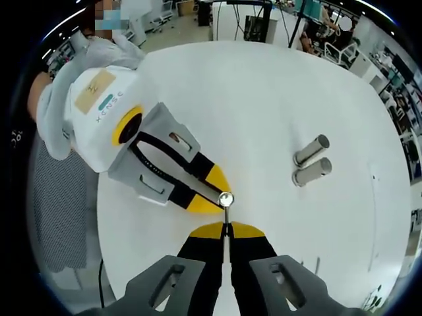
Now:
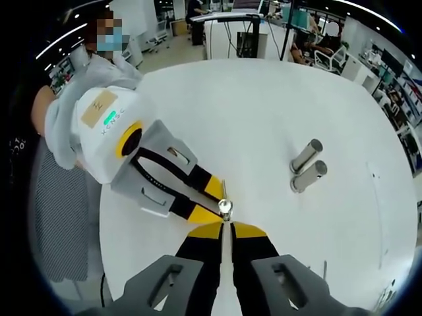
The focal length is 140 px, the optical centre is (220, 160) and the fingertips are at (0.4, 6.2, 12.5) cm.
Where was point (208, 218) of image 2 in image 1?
[207, 209]
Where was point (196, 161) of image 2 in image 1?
[199, 148]
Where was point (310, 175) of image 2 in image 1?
[314, 171]
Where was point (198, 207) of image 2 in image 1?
[197, 196]
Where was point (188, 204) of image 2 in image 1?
[187, 193]
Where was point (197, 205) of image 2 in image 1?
[197, 194]
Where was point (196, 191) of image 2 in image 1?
[197, 179]
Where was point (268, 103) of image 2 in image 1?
[275, 90]
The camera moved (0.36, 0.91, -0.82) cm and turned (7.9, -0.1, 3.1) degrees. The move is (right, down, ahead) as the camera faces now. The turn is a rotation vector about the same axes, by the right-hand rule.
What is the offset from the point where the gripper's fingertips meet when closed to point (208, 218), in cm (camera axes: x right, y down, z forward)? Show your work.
Same point in image 1: (207, 209)
Lens distortion: too large to triangulate
Estimated depth ≈ 13.8 cm
Right of the camera ≈ -1.3 cm
Down from the camera ≈ 6.2 cm
From the fingertips = (right, down, depth) − fingertips = (-1.3, 6.2, 13.8) − (0.4, 6.2, 12.5) = (-1.7, 0.0, 1.3) cm
Between the fingers? maybe
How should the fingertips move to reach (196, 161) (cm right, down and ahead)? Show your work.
Same point in image 1: (199, 148)
Lens distortion: small
With the camera's turn undone = (199, 148) rotated by (-7.9, 0.1, -3.1) degrees = (199, 168)
Disparity in y = 168 − 161 = 7 px, too small to triangulate
Estimated depth ≈ 14.6 cm
Right of the camera = (x − centre x) × depth / focal length = (196 − 220) × 14.6 / 140 = -2.5 cm
Down from the camera = (y − centre y) × depth / focal length = (161 − 160) × 14.6 / 140 = 0.1 cm
From the fingertips = (right, down, depth) − fingertips = (-2.5, 0.1, 14.6) − (0.4, 6.2, 12.5) = (-2.9, -6.1, 2.1) cm
Between the fingers? no
